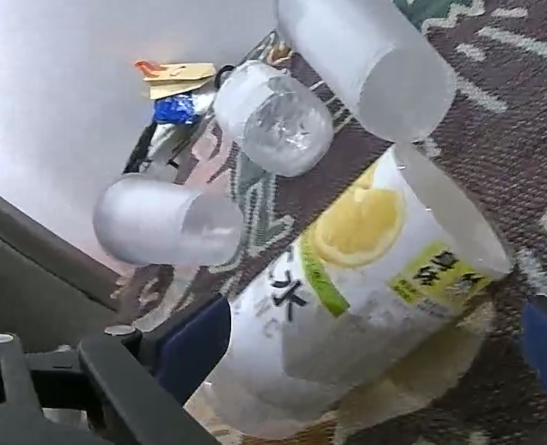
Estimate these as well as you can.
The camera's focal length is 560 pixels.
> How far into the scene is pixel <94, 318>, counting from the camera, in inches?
About 121.0 in
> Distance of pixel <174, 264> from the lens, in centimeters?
About 49.8 cm
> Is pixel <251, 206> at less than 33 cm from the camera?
No
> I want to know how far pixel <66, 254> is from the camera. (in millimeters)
About 2823 mm
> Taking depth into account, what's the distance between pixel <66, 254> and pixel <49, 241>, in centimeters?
About 11.1 cm
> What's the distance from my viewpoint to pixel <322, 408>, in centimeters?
About 20.9 cm
